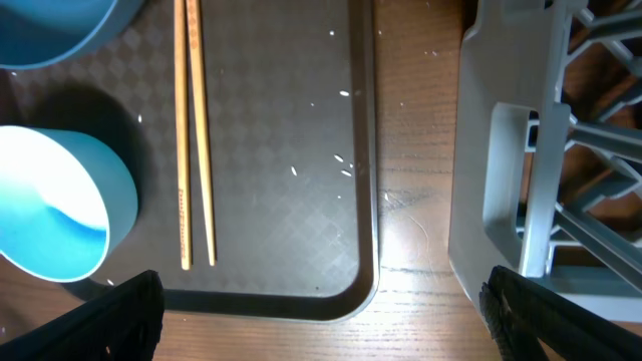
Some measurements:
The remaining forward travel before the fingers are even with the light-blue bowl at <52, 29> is 18 cm.
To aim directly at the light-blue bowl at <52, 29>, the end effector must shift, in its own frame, up.
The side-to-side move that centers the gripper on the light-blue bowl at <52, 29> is 19 cm to the left.
